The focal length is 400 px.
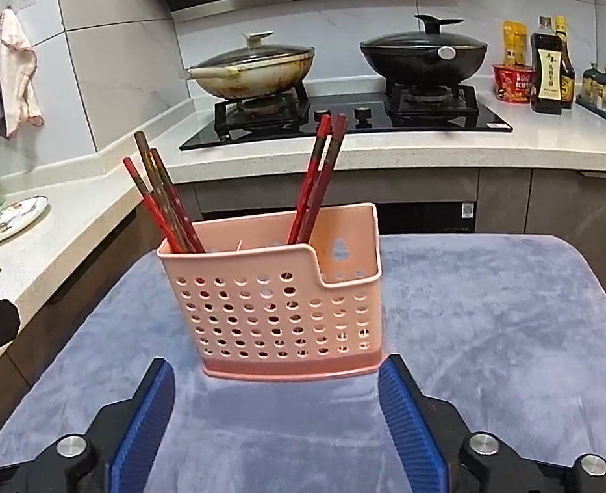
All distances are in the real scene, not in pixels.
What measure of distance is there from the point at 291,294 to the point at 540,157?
640 millimetres

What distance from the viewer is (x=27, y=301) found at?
46.0 centimetres

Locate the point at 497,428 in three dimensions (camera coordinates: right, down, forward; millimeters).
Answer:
(167, 150, 286)

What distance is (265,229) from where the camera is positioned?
1.203 feet

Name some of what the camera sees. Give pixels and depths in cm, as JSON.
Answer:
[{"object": "plush blue-grey cloth", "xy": [502, 349], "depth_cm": 35.9}]

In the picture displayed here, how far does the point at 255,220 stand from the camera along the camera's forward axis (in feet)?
1.196

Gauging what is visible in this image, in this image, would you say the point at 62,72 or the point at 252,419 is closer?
the point at 252,419

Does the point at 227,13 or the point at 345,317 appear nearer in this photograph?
the point at 345,317

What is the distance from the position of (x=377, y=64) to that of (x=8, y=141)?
0.968 meters

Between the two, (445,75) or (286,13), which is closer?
(445,75)

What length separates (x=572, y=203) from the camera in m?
0.729

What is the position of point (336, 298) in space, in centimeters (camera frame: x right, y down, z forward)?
(2.8, 4.2, 33.0)

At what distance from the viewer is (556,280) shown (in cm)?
43.3

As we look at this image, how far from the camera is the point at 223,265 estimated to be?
31.5cm

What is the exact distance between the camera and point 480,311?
1.355 ft

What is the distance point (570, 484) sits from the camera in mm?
63

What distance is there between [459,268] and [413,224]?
0.350 metres

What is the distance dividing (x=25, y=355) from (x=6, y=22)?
75.0 cm
